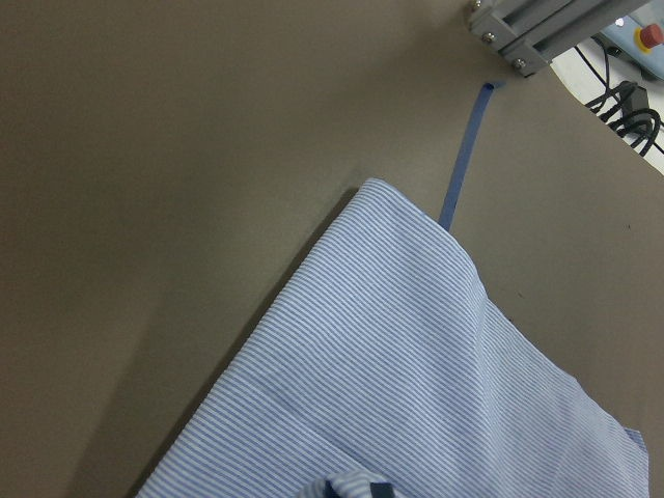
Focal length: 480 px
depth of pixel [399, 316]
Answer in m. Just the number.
0.272
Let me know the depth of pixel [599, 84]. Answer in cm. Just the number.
60.2
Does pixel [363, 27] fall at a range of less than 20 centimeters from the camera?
No
